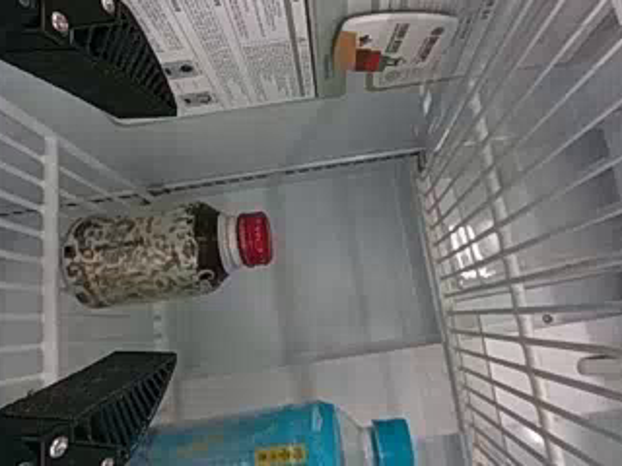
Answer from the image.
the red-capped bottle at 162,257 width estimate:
55 mm
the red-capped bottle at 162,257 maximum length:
129 mm
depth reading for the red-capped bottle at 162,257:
264 mm
